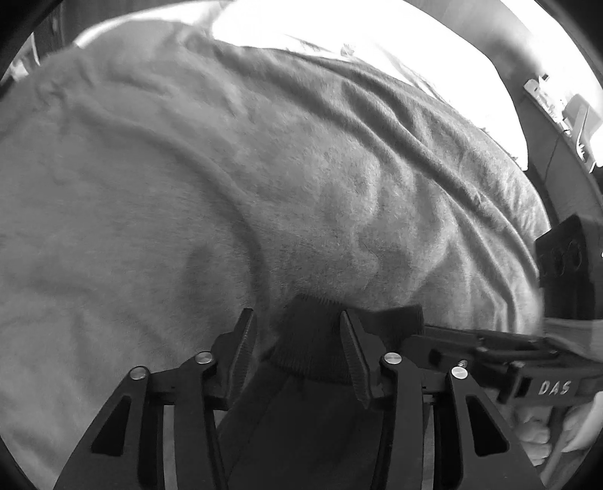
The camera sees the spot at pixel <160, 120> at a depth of 15.3 centimetres.
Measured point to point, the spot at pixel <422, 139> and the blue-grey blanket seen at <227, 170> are 21.4 centimetres apart.
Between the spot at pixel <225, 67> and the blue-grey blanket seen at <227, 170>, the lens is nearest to the blue-grey blanket seen at <227, 170>.
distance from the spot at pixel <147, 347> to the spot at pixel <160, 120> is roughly 18.2 centimetres
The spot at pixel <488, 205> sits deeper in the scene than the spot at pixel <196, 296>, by 8.1 centimetres.
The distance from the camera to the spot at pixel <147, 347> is 10.6 centimetres.
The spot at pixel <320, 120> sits 19.9 centimetres from the camera.
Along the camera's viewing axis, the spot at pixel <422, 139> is 21.4 centimetres out.
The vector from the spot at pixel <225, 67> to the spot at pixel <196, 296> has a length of 24.9 centimetres.
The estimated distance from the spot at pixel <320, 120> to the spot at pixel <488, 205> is 21.5 centimetres.
